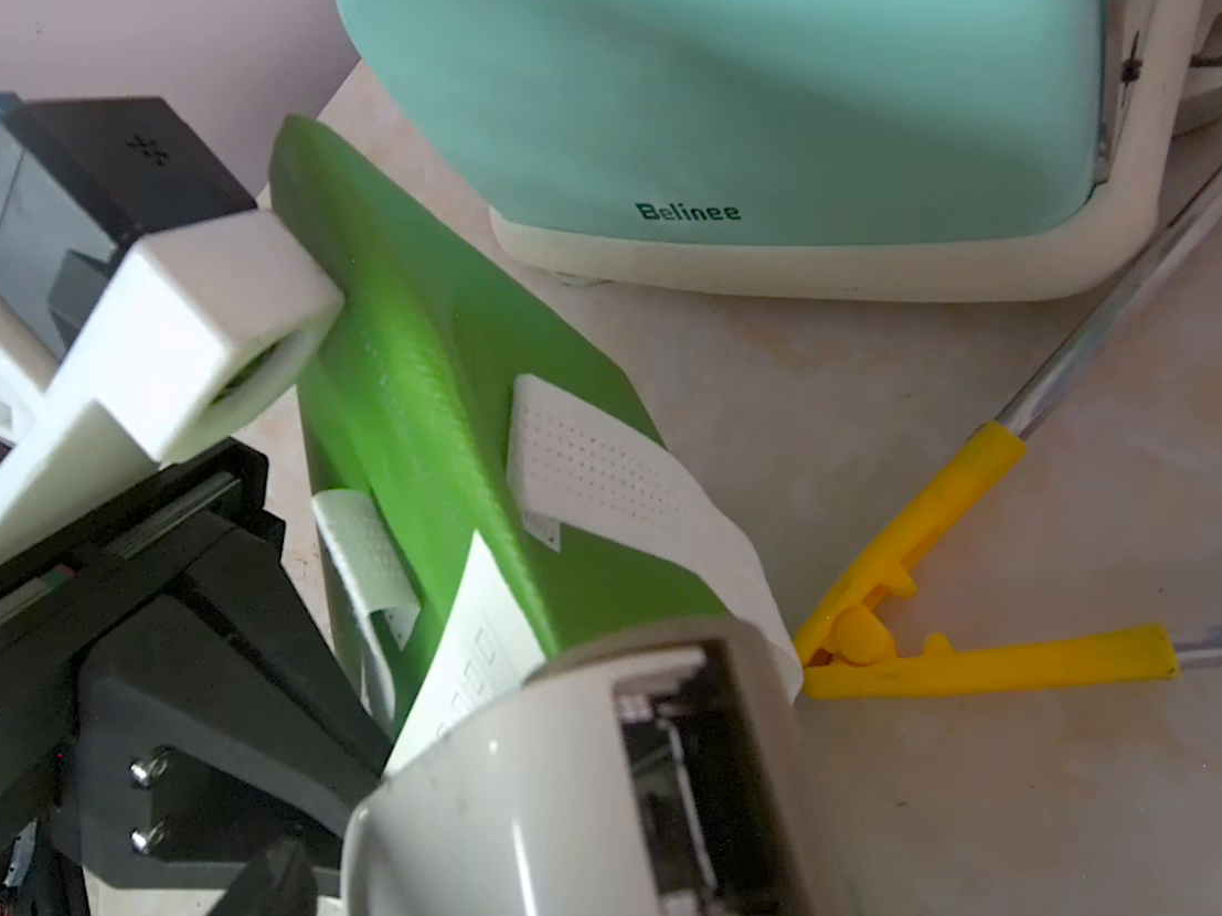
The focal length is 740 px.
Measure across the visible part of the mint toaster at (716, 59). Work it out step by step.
True size ≈ 28.7 cm
Endpoints: (364, 59), (1187, 59)
Size in pixels = 1187 − 364 = 823 px
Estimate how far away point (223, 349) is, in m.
0.11
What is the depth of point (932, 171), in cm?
23.1
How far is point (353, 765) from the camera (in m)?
0.15
